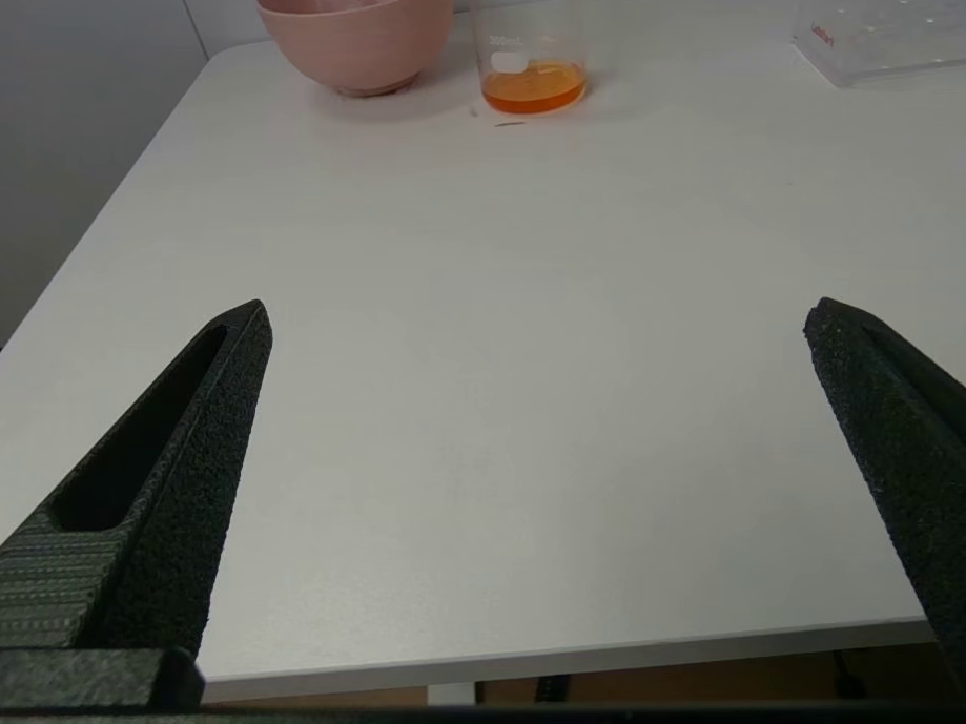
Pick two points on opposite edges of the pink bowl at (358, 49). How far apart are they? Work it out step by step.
Physical span ≈ 12.7 cm
Opposite edges: (269, 32), (449, 32)
Apparent span = 449 − 269 = 180 px
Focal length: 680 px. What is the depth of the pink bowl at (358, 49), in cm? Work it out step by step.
Depth = focal length × physical span / apparent span = 680 × 12.7 / 180 = 48.0 cm
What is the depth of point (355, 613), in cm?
23.0
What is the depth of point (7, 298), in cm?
86.5
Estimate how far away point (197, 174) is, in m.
0.47
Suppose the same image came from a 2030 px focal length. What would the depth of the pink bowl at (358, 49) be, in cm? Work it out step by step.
Depth = focal length × physical span / apparent span = 2030 × 12.7 / 180 = 143.2 cm
